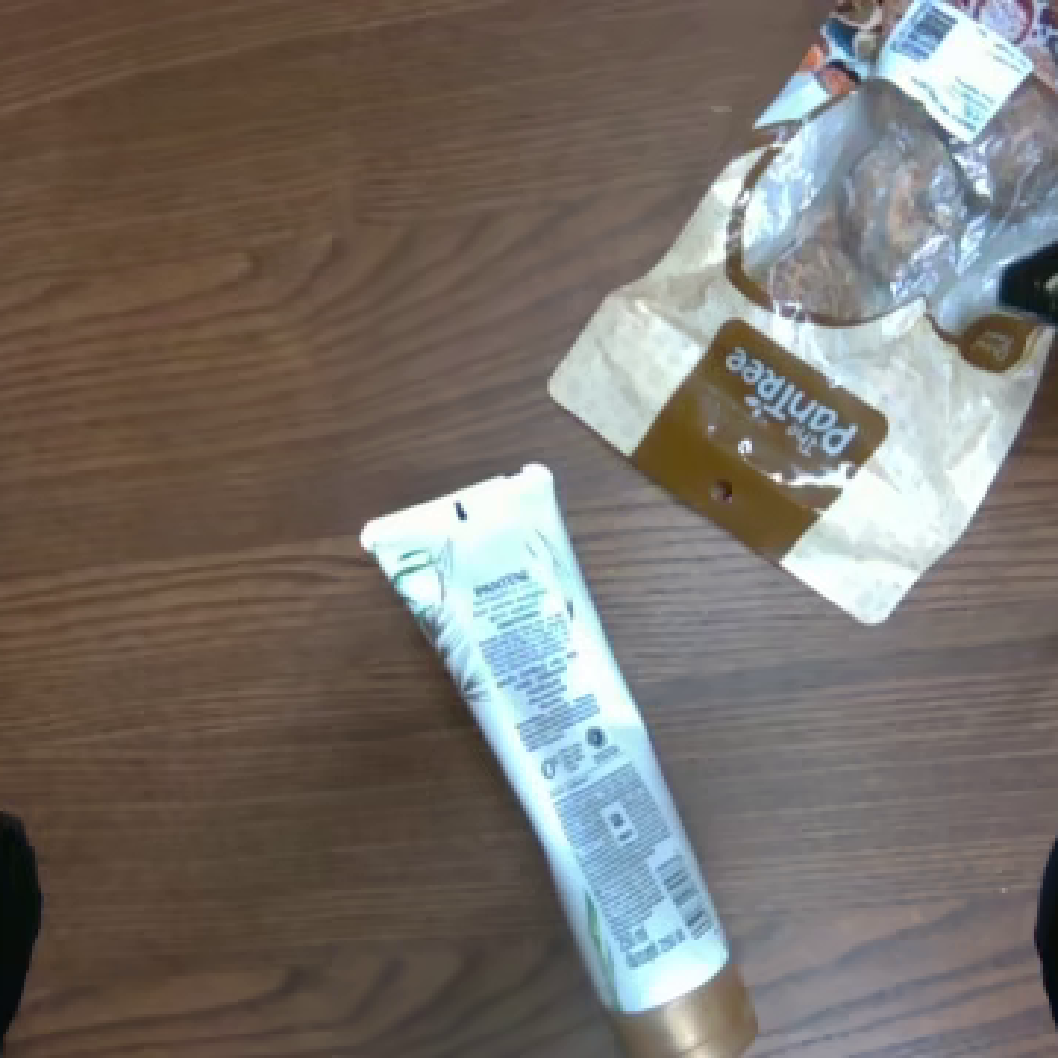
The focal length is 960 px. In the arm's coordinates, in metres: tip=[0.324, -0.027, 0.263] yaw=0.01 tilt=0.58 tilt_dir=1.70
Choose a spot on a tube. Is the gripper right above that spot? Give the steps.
Tube: at (477, 559)
Spot straight below the gripper: (577, 710)
Error right in the picture ≈ -0.035 m
Error up in the picture ≈ 0.053 m
Picture right, in the arm's axes = (cos(yaw), sin(yaw)) = (cos(0.01), sin(0.01)) = (1.000, 0.010)
Picture up, in the arm's axes = (-sin(yaw), cos(yaw)) = (-0.010, 1.000)
Move = error right × picture right + error up × picture up = -0.035 × (1.000, 0.010) + 0.053 × (-0.010, 1.000) = (-0.036, 0.053) m
Target = tip + move = (0.324, -0.027) + (-0.036, 0.053) = (0.288, 0.026) m
Length of the move = √((-0.036)² + 0.053²) = 0.064 m
Lined up (within 0.02 m)? 0.064 ≥ 0.02, so no
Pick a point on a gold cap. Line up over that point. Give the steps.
Gold cap: at (706, 1012)
Spot straight below the gripper: (577, 710)
Error right in the picture ≈ 0.043 m
Error up in the picture ≈ -0.096 m
Picture right, in the arm's axes = (cos(yaw), sin(yaw)) = (cos(0.01), sin(0.01)) = (1.000, 0.010)
Picture up, in the arm's axes = (-sin(yaw), cos(yaw)) = (-0.010, 1.000)
Move = error right × picture right + error up × picture up = 0.043 × (1.000, 0.010) + (-0.096) × (-0.010, 1.000) = (0.044, -0.096) m
Target = tip + move = (0.324, -0.027) + (0.044, -0.096) = (0.368, -0.123) m
Length of the move = √(0.044² + (-0.096)²) = 0.106 m
Lined up before the move (within 0.02 m)? 0.106 ≥ 0.02, so no
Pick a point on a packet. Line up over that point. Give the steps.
Packet: at (803, 371)
Spot straight below the gripper: (577, 710)
Error right in the picture ≈ 0.084 m
Error up in the picture ≈ 0.124 m
Picture right, in the arm's axes = (cos(yaw), sin(yaw)) = (cos(0.01), sin(0.01)) = (1.000, 0.010)
Picture up, in the arm's axes = (-sin(yaw), cos(yaw)) = (-0.010, 1.000)
Move = error right × picture right + error up × picture up = 0.084 × (1.000, 0.010) + 0.124 × (-0.010, 1.000) = (0.083, 0.125) m
Target = tip + move = (0.324, -0.027) + (0.083, 0.125) = (0.407, 0.098) m
Length of the move = √(0.083² + 0.125²) = 0.150 m
Lined up before the move (within 0.02 m)? 0.150 ≥ 0.02, so no
